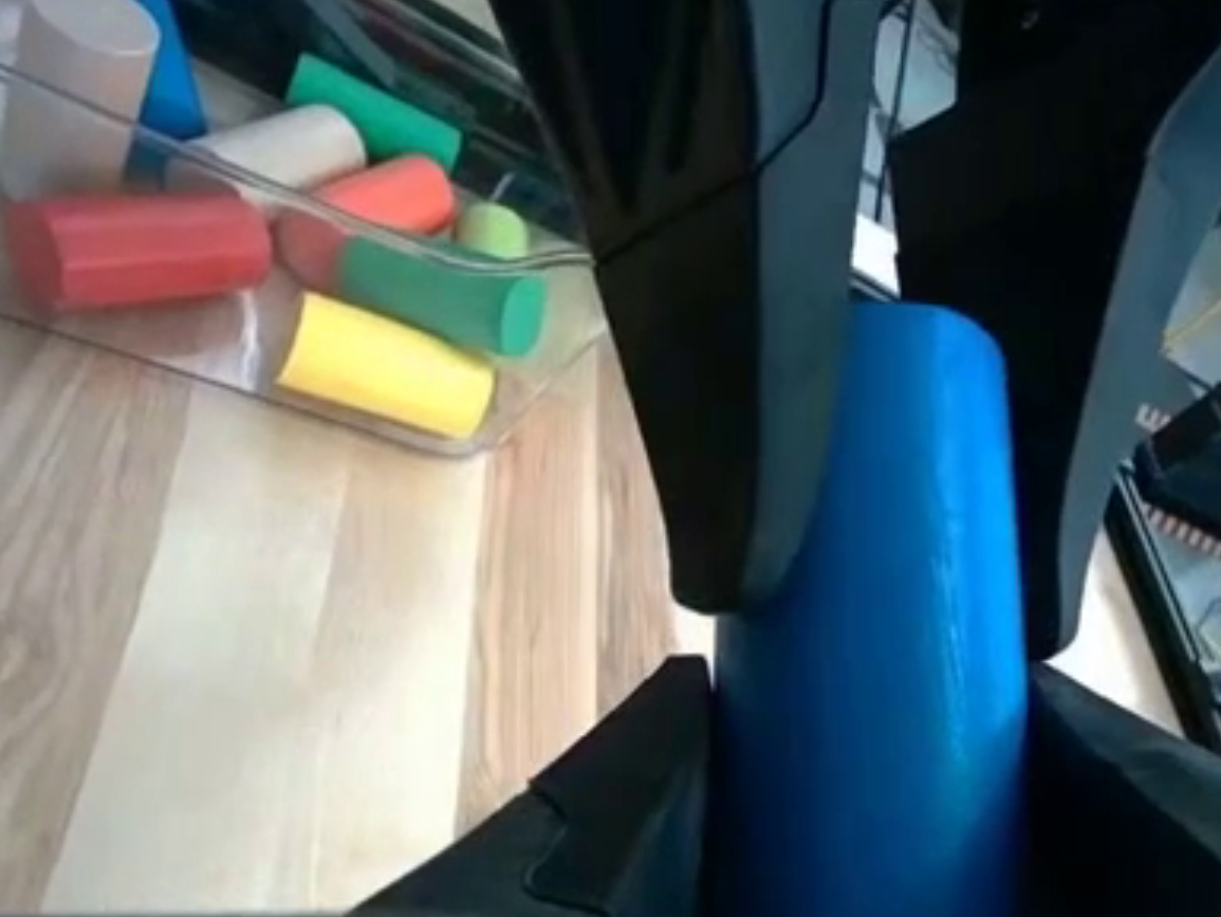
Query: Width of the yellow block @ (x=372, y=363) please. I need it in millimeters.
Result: 28 mm
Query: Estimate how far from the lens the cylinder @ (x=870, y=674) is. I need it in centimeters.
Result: 8.7 cm
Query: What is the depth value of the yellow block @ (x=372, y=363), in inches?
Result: 12.3 in
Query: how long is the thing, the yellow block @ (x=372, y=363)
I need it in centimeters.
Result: 5.9 cm
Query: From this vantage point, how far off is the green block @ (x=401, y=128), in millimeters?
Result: 395 mm
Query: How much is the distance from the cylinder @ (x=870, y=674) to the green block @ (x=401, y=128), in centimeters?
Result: 37.8 cm
